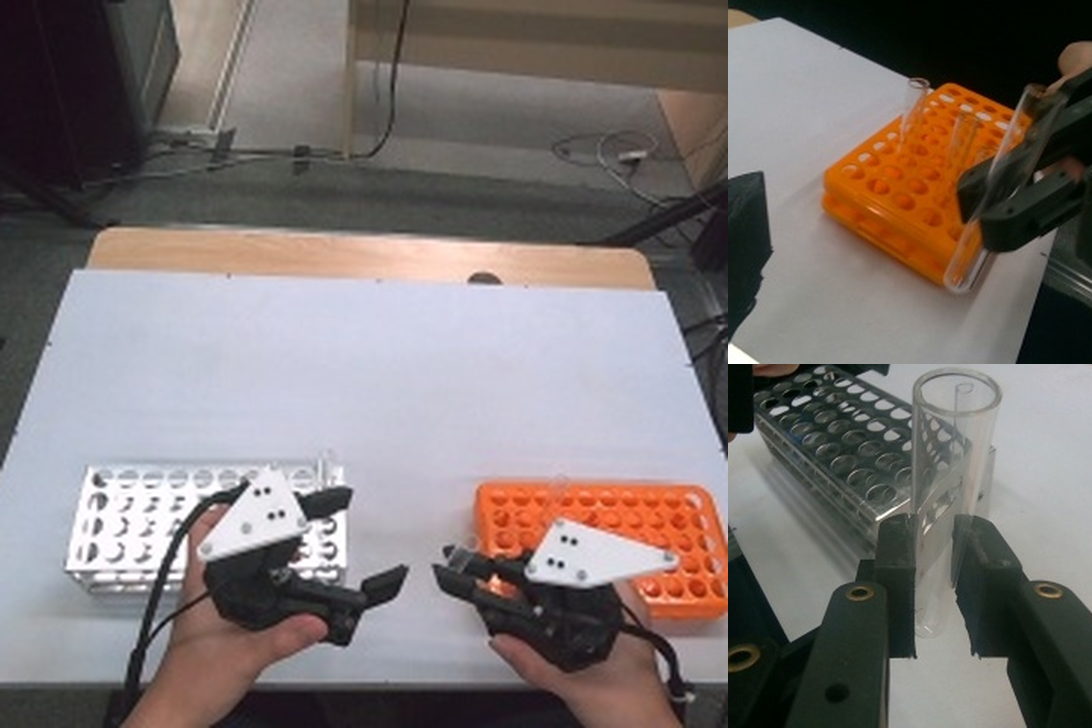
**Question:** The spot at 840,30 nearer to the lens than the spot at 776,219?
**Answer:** nope

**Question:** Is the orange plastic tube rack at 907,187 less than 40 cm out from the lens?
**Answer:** yep

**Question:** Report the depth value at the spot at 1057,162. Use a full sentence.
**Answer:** The image puts the spot at 1057,162 at a depth of 18.9 cm.

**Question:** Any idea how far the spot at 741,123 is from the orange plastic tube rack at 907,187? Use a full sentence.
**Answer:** The Euclidean distance from the spot at 741,123 to the orange plastic tube rack at 907,187 measures 19.4 cm.

